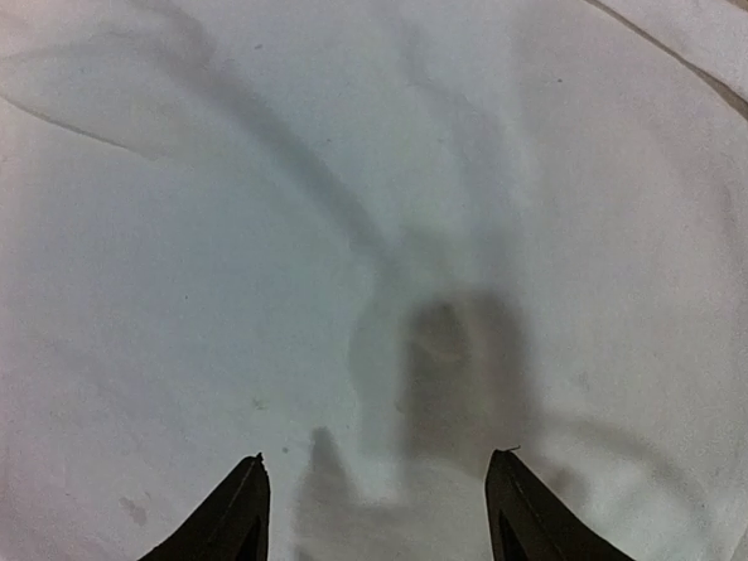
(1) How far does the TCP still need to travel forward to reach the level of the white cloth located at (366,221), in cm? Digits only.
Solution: 7.3
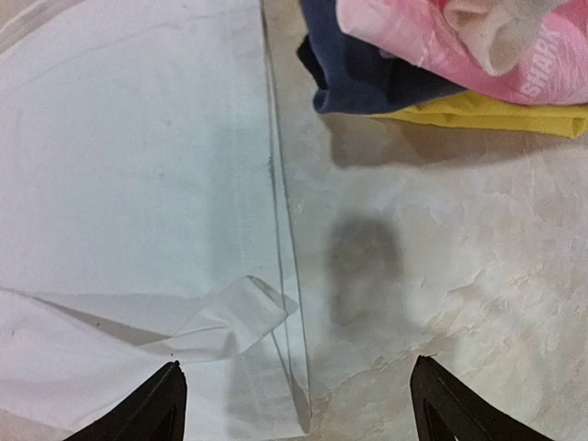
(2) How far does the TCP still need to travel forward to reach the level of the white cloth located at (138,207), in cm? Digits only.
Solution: 9.1
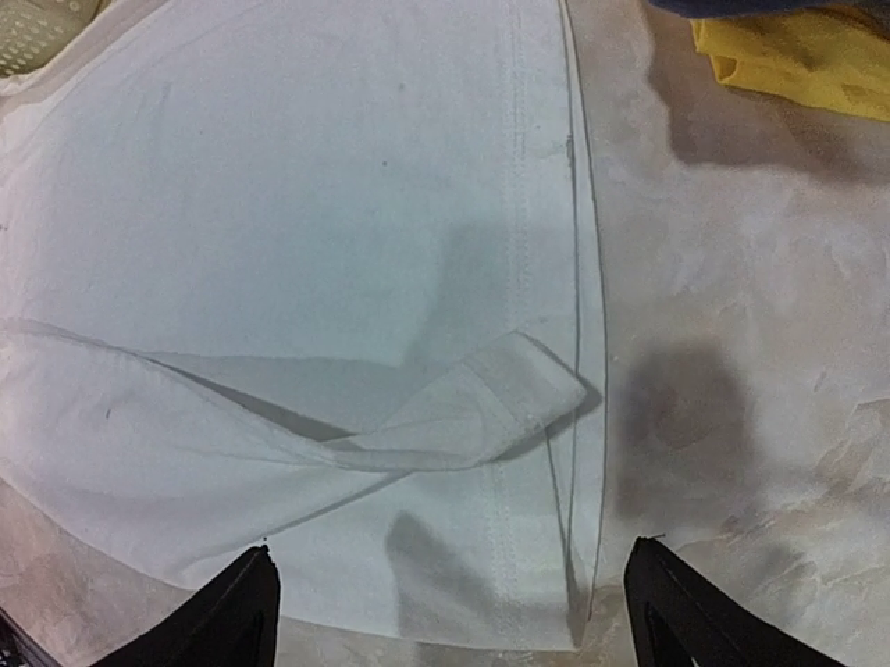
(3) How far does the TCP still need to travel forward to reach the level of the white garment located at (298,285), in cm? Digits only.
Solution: 9.5
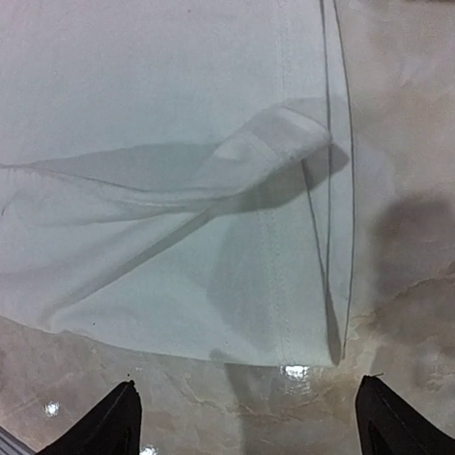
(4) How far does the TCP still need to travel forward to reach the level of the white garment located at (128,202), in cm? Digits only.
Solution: 8.6
